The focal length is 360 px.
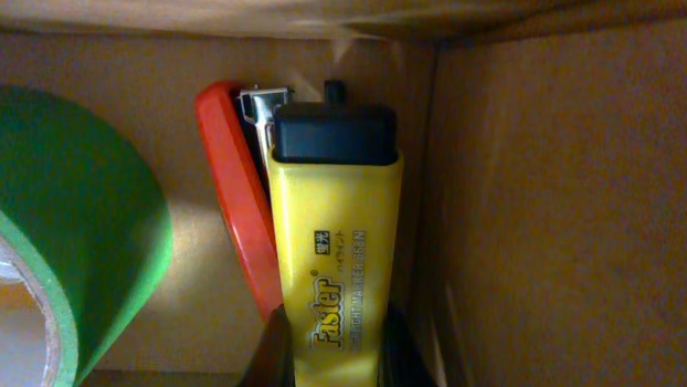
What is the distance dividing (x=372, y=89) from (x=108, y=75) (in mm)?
81

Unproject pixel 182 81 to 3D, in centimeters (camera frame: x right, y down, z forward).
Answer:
(-4.9, -3.4, 10.9)

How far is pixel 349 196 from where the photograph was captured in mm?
72

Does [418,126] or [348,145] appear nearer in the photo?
[348,145]

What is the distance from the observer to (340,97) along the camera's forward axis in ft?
0.355

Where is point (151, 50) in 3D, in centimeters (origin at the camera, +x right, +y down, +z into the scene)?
(-5.7, -4.3, 10.6)

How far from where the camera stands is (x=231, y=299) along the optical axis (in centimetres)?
13.7

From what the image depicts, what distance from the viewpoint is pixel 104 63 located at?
4.21 inches

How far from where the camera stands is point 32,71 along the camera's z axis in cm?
10.8

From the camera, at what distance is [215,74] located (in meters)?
0.107

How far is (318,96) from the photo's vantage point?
0.110m

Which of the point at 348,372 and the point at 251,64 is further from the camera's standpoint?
the point at 251,64

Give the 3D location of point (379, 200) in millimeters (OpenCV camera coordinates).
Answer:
(7, 1, 72)

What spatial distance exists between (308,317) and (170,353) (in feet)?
0.313

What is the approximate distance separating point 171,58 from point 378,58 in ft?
0.203

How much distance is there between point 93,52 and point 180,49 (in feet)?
0.089

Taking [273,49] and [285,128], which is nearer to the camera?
[285,128]

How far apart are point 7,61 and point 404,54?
4.75 inches

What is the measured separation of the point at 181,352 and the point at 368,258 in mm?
112

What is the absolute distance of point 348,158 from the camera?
0.229ft

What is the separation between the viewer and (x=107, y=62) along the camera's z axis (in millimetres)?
107
